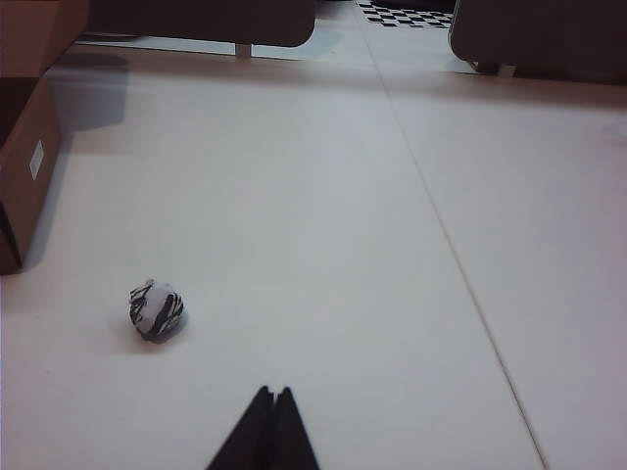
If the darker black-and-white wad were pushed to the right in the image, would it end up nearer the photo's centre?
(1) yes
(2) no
(1)
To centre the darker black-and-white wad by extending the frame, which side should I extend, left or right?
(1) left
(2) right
(1)
